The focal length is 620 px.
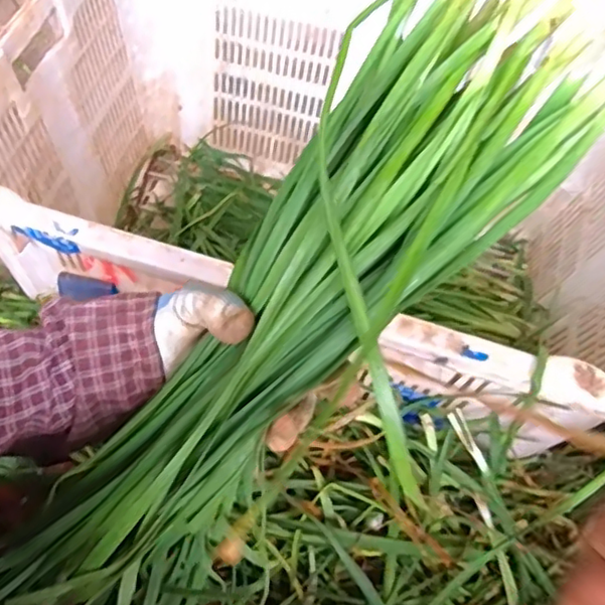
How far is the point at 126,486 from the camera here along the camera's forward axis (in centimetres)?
32.0

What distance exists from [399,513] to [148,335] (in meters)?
0.307

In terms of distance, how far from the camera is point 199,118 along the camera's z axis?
0.949 m

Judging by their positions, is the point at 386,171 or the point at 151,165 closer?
the point at 386,171

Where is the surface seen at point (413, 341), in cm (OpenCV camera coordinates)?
(7.8, 3.0, 47.3)

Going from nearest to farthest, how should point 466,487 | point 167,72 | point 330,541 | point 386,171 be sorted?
1. point 386,171
2. point 330,541
3. point 466,487
4. point 167,72

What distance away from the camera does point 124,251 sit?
1.576 feet

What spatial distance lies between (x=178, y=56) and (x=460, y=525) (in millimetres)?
702

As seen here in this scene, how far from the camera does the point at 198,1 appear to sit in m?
0.797

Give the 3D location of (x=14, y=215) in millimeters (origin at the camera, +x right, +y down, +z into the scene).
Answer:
(-241, -73, 487)

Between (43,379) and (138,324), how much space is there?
0.065 meters

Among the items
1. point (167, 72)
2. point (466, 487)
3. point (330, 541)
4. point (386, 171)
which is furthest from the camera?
point (167, 72)

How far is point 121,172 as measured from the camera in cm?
90.3

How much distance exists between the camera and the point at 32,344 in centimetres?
35.6

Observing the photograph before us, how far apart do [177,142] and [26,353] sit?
2.310ft

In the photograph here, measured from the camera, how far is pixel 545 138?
0.323 meters

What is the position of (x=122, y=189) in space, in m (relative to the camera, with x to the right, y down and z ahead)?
(-0.274, -0.169, 0.904)

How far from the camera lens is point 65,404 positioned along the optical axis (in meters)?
0.358

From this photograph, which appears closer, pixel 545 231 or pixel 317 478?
pixel 317 478

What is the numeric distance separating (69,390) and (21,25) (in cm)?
44.6

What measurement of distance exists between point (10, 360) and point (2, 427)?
4.0 centimetres

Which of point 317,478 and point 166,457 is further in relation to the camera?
point 317,478

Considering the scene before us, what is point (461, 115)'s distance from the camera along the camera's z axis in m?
0.307
